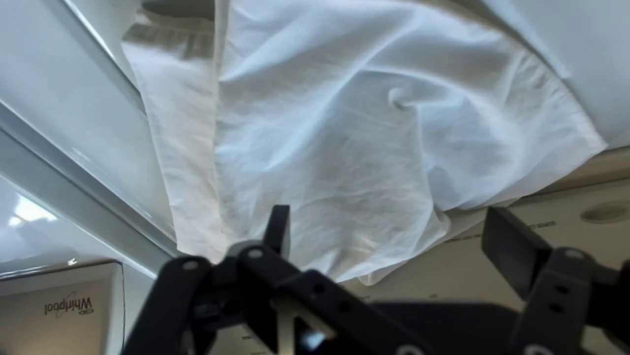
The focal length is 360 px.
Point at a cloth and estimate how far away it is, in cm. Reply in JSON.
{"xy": [325, 133], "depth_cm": 23.9}
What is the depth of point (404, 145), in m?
0.242
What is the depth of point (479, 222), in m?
0.321
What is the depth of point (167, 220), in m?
0.376
